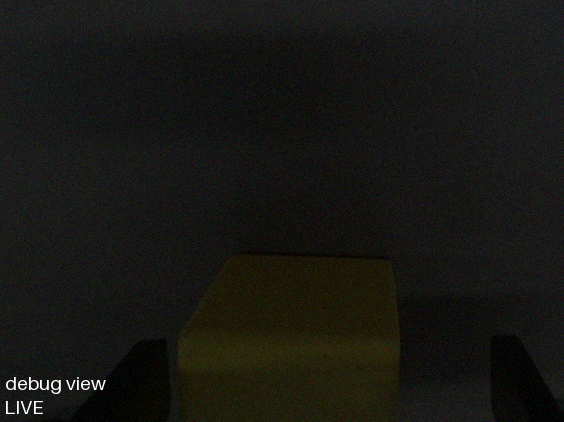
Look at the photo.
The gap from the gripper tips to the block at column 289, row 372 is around 4.5 cm.
